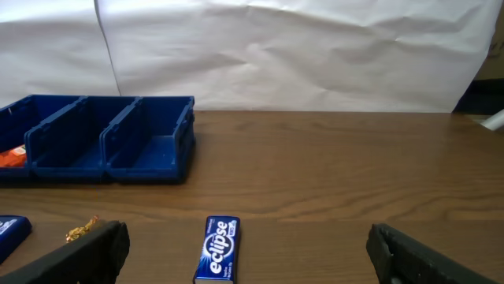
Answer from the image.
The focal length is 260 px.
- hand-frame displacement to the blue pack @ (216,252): 4 cm to the left / 14 cm down / 10 cm forward.
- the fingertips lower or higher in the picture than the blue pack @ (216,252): Higher.
